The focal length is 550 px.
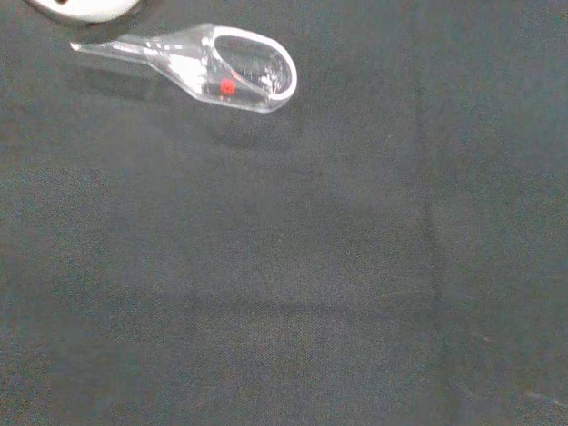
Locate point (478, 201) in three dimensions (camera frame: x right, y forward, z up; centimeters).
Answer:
(10.4, 29.7, 0.6)

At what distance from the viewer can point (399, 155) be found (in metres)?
0.30

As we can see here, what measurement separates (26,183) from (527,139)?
26.4 cm

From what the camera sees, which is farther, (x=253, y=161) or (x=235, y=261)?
(x=253, y=161)

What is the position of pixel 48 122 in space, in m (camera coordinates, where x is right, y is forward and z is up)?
(-0.108, 0.257, 0.042)

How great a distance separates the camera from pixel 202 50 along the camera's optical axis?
270mm

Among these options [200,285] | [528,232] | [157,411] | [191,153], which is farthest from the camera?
[528,232]

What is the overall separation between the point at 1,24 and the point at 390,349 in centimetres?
24.0

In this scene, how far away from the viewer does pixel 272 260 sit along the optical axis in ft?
0.85

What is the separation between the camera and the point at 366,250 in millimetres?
271

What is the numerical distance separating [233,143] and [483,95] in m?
0.15

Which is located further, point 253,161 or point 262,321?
point 253,161

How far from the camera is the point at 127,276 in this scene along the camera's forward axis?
0.24 m

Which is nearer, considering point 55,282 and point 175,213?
point 55,282

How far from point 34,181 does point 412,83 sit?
0.669 ft

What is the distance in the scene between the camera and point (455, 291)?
0.900 ft

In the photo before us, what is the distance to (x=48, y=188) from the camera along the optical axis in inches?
9.69

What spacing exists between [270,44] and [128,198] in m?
0.10

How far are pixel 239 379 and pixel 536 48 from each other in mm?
272

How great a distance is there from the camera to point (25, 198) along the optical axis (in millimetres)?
242

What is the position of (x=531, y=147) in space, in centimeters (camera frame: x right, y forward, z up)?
(14.1, 31.9, 3.7)

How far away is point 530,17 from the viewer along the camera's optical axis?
35.8 cm

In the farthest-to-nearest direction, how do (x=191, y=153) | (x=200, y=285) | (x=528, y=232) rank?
1. (x=528, y=232)
2. (x=191, y=153)
3. (x=200, y=285)
